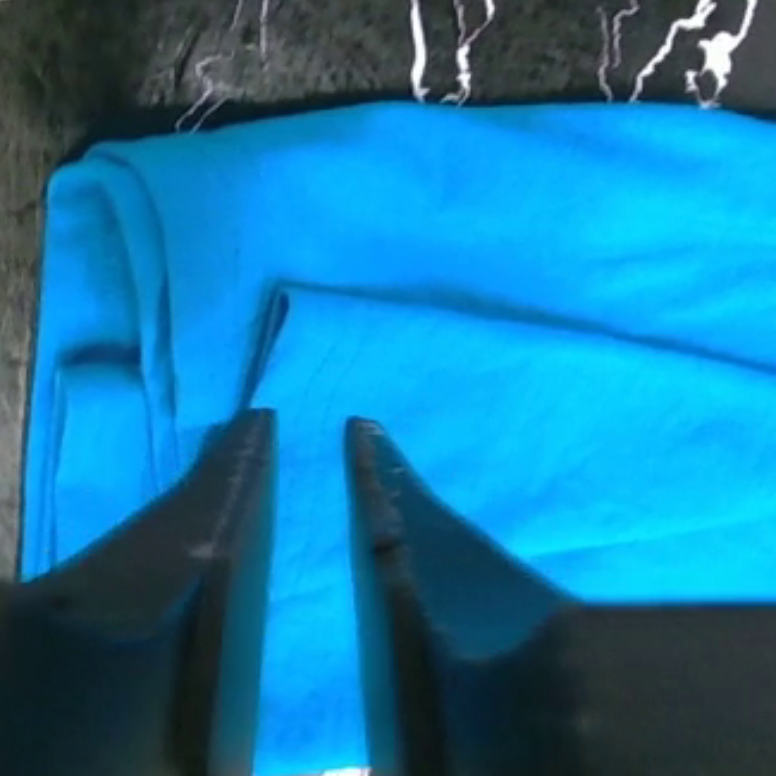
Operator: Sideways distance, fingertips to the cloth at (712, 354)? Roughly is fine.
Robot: The horizontal offset in the image from the tool tip to the cloth at (712, 354) is 10 centimetres right.
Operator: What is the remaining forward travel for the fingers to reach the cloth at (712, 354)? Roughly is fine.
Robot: Ignoring sideways offset, the cloth at (712, 354) is ahead of the fingertips along the gripper's axis by 6 centimetres.
